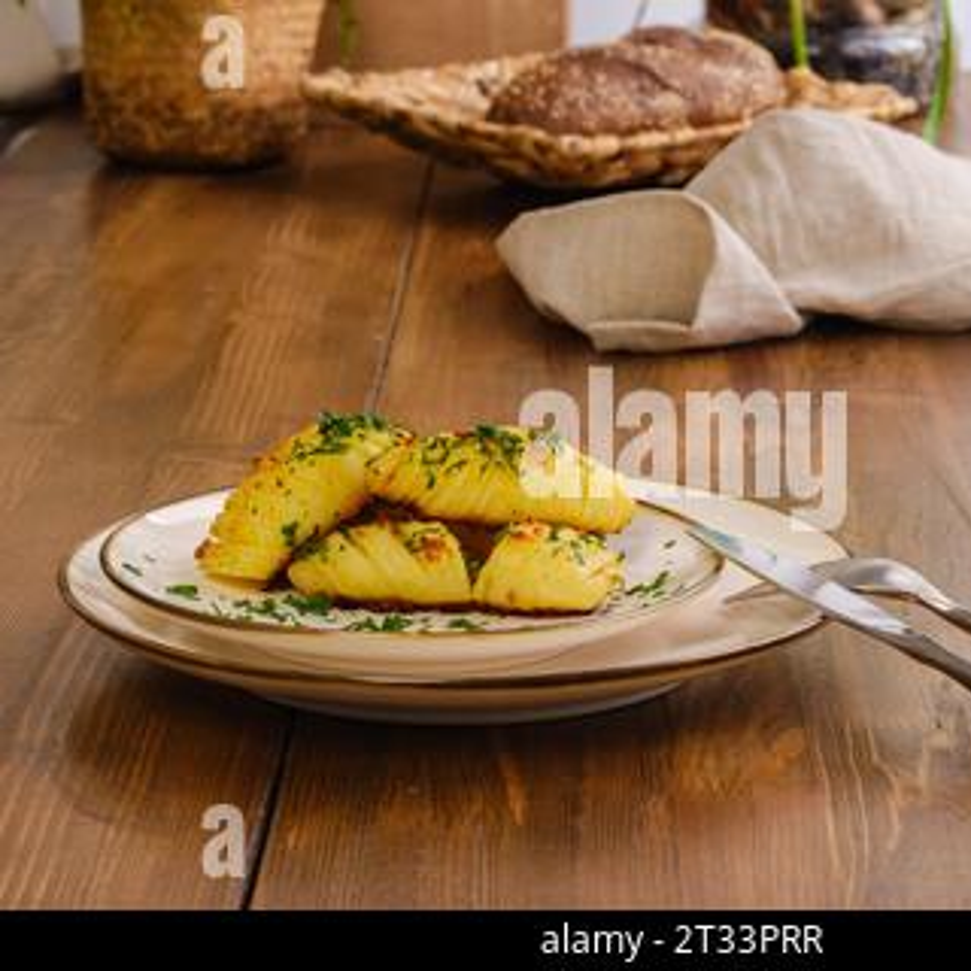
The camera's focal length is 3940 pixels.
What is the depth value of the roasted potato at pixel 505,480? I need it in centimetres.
134.3 cm
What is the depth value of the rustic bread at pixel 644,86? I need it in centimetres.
232.7 cm
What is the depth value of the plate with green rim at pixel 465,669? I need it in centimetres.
130.4 cm
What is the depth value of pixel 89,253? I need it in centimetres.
218.9 cm
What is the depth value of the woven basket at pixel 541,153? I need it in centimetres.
225.5 cm
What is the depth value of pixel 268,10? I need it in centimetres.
245.4 cm
